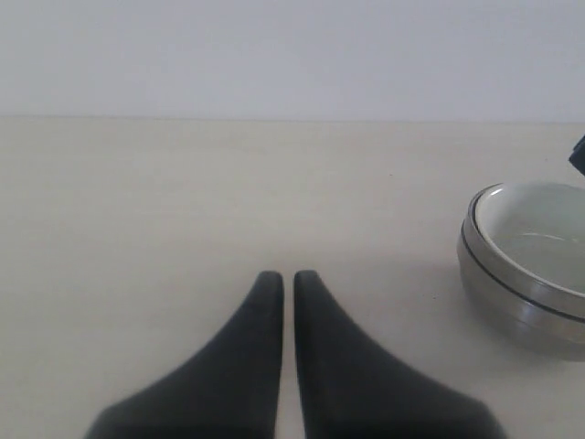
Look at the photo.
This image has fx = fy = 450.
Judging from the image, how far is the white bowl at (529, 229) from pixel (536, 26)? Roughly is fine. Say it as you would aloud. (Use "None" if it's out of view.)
Thirty-seven centimetres.
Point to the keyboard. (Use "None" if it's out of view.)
None
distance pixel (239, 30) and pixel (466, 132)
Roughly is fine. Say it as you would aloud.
Thirty-five centimetres.
